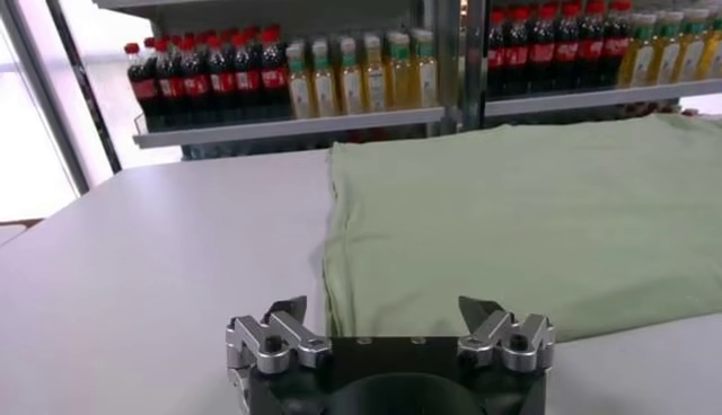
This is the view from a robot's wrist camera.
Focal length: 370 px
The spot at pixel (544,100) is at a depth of 108 cm.
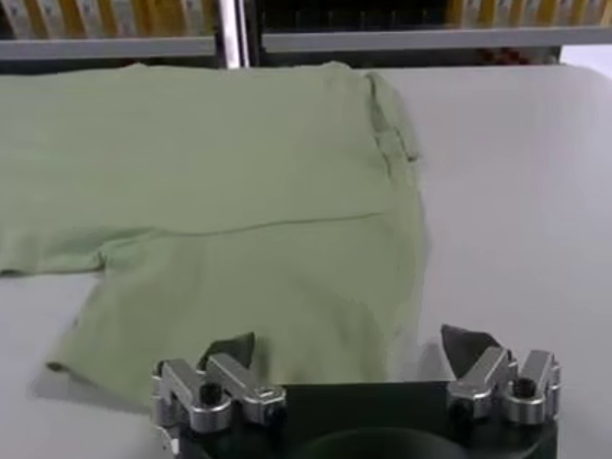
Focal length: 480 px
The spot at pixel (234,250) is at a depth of 29 cm.
